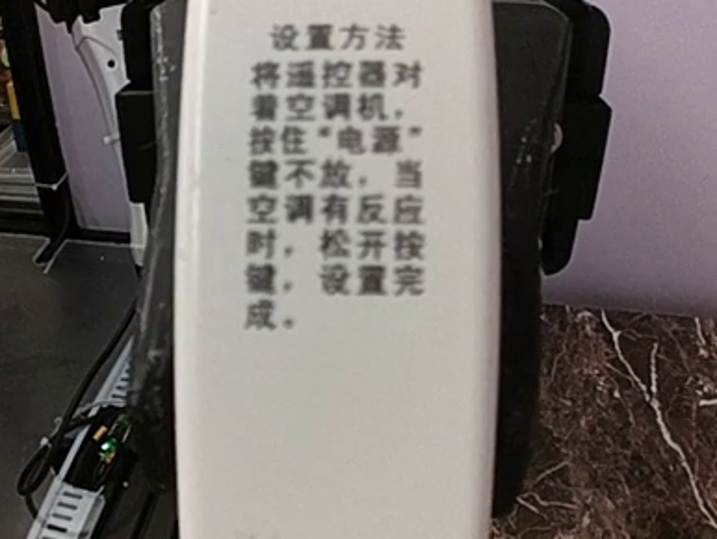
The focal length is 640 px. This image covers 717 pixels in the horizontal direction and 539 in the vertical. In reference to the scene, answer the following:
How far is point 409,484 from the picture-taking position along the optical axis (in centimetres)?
6.0

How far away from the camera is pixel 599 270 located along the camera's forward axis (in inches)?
26.78

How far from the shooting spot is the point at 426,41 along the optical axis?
59 millimetres

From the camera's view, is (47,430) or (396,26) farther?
(47,430)

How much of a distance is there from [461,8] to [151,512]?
18.52 inches

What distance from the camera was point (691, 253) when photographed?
25.89 inches

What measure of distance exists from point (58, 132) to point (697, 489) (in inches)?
29.51

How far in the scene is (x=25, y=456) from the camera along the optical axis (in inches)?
18.66

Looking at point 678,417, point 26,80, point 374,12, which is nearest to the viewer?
point 374,12

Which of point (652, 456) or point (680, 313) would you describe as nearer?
point (652, 456)

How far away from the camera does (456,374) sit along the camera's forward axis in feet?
0.197

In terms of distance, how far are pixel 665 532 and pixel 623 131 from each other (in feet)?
1.229

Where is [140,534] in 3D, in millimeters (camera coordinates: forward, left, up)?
(430, 162, -199)

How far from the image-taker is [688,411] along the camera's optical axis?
547mm

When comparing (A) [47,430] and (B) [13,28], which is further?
(B) [13,28]

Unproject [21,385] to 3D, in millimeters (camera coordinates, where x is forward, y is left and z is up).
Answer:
(538, 318, -111)

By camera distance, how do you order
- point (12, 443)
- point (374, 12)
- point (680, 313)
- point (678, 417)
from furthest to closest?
point (680, 313)
point (678, 417)
point (12, 443)
point (374, 12)

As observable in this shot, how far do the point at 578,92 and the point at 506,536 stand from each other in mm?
412

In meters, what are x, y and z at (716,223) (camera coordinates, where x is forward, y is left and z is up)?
(0.633, -0.399, 0.050)

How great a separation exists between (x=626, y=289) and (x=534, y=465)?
11.29 inches

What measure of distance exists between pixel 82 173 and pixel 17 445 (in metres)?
0.342

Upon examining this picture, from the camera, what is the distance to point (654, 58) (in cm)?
54.0

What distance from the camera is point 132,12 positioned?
122 millimetres
